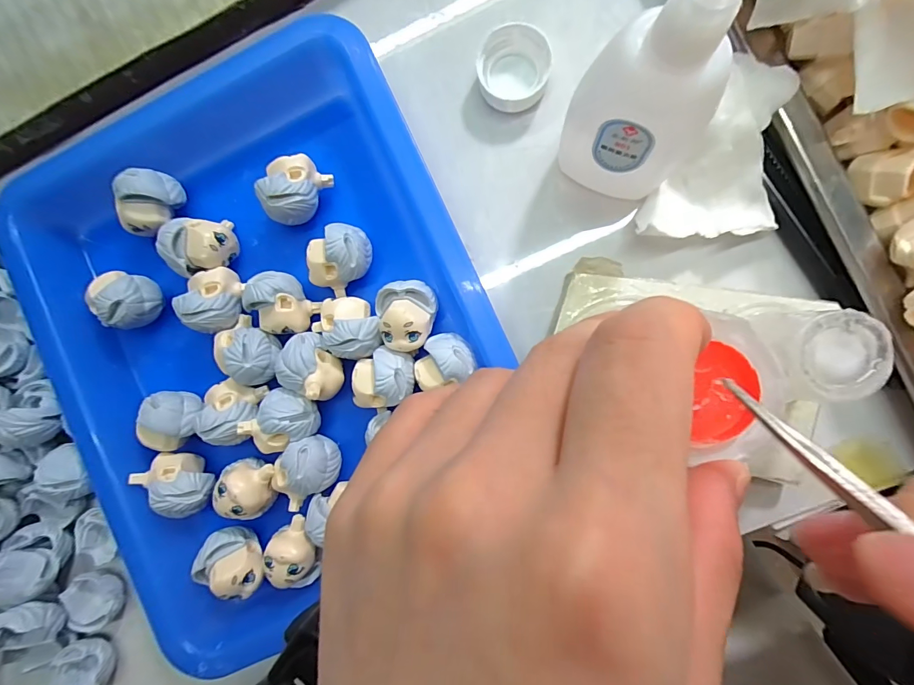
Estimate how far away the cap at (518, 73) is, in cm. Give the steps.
Opposite edges: (513, 22), (513, 113)
Real span ≈ 3.8 cm
Span in the image = 113 − 22 = 91 px
Focal length ≈ 410 px
Distance = focal length × real span ÷ span in the image = 410 × 3.8 ÷ 91 = 17.1 cm
